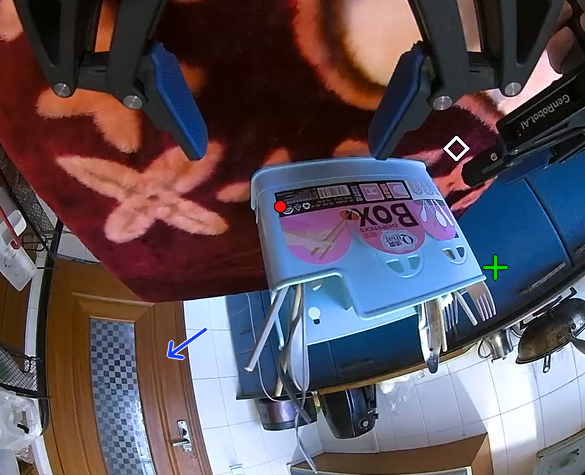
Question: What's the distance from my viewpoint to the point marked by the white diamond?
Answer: 24.6 cm

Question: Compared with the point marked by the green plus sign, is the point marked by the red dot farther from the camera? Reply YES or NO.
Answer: NO

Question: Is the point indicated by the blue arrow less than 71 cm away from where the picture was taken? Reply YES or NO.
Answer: NO

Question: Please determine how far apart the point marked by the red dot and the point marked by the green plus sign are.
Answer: 65.4 cm

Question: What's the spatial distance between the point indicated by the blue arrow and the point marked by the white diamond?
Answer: 148.0 cm

